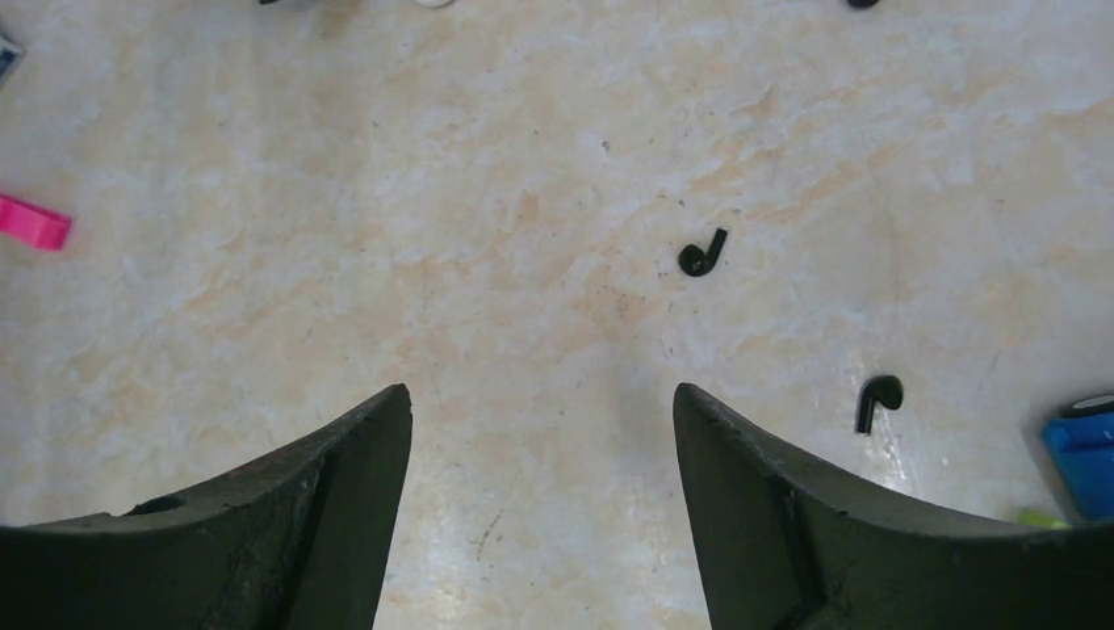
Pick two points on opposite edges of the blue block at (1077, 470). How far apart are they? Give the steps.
Real size ≈ 3.9 cm
Opposite edges: (1077, 418), (1077, 508)
Apparent size = 508 − 418 = 90 px
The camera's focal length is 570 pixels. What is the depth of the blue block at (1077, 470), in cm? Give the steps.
Depth = focal length × real size ÷ apparent size = 570 × 3.9 ÷ 90 = 24.7 cm
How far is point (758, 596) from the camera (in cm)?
9.1
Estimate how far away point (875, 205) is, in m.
0.285
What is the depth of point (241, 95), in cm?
40.8
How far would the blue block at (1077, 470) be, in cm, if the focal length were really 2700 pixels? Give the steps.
Depth = focal length × real size ÷ apparent size = 2700 × 3.9 ÷ 90 = 117.0 cm
